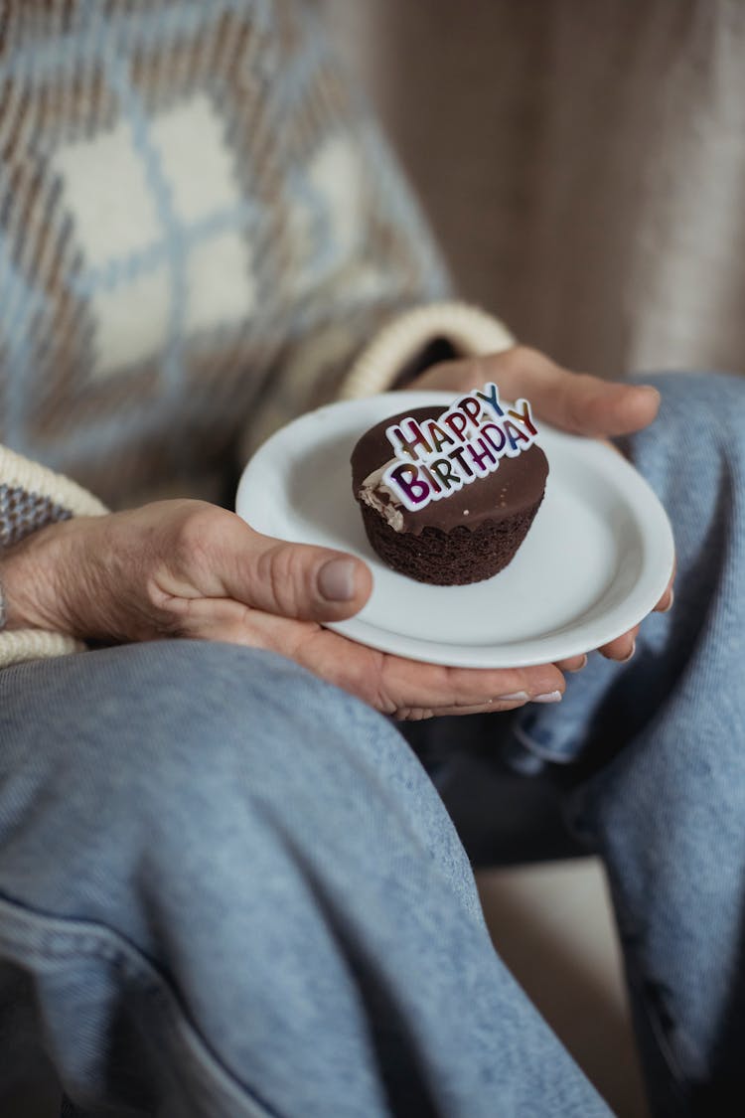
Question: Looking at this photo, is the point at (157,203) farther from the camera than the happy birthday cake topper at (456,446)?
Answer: Yes.

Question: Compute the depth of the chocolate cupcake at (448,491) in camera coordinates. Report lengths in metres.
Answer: 0.586 m.

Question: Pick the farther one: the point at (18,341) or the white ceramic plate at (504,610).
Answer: The point at (18,341).

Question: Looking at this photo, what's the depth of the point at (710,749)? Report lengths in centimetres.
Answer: 60.9 cm.

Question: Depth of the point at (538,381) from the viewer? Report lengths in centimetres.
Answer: 67.2 cm.

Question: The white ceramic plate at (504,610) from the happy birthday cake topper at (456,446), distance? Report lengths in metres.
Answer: 0.063 m.

